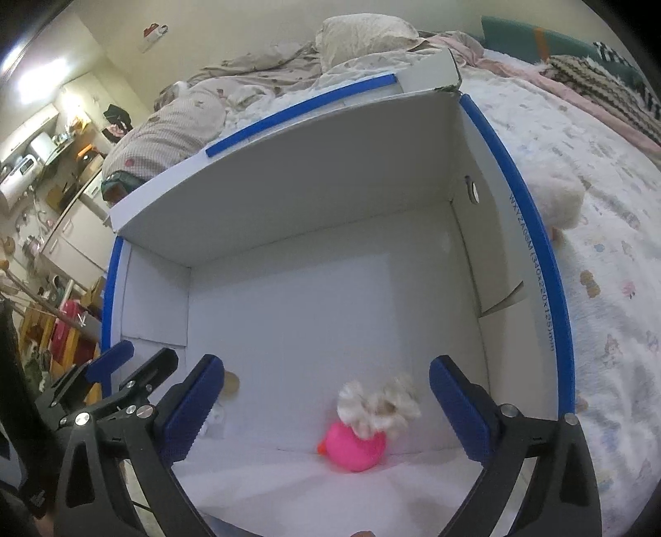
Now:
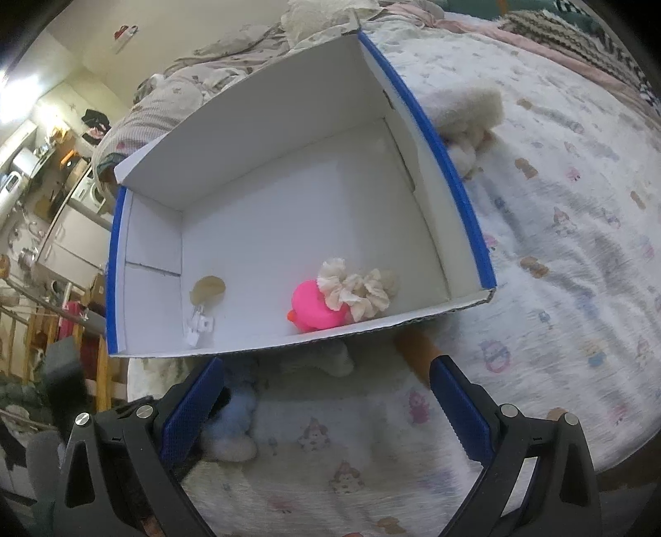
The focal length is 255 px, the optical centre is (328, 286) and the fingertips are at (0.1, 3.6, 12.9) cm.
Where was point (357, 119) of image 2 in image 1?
[421, 199]
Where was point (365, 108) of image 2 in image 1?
[434, 188]
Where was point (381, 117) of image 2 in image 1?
[448, 199]
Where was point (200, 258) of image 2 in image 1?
[210, 333]
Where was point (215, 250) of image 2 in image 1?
[227, 332]
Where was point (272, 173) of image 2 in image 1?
[305, 250]
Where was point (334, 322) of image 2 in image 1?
[367, 457]
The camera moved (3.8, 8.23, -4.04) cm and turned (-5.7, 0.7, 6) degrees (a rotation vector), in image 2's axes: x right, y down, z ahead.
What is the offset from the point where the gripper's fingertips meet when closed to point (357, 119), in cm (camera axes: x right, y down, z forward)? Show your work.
Match in image 1: (421, 199)
Lens distortion: large, but it mostly cancels out here
Corrected for the turn = (421, 199) rotated by (5.7, -0.7, -6) degrees = (410, 160)
Parallax in x = 410 - 357 = 53 px
Pixels from centre = 410 - 328 = 82 px
Depth = (focal length × move right - pixels from centre × move ahead) / parallax = (255 × 3.8 - 82 × (-4.04)) / 53 = (969 - (-331.28)) / 53 = 1300.28 / 53 = 24.5 cm
Right of the camera ≈ 3.3 cm
Down from the camera ≈ -19.1 cm
From the fingertips = (right, down, depth) - fingertips = (3.3, -19.1, 24.5) - (0.1, 3.6, 12.9) = (3.2, -22.7, 11.6) cm
Would the fingertips close on that exact spot? no
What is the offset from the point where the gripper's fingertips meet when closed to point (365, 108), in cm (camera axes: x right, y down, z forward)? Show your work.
Match in image 1: (434, 188)
Lens distortion: large, but it mostly cancels out here
Corrected for the turn = (434, 188) rotated by (5.7, -0.7, -6) degrees = (423, 147)
Parallax in x = 423 - 365 = 58 px
Pixels from centre = 423 - 328 = 95 px
Depth = (focal length × move right - pixels from centre × move ahead) / parallax = (255 × 3.8 - 95 × (-4.04)) / 58 = (969 - (-383.8)) / 58 = 1352.8 / 58 = 23.3 cm
Right of the camera ≈ 4.1 cm
Down from the camera ≈ -19.9 cm
From the fingertips = (right, down, depth) - fingertips = (4.1, -19.9, 23.3) - (0.1, 3.6, 12.9) = (4.0, -23.5, 10.4) cm
Would the fingertips close on that exact spot? no
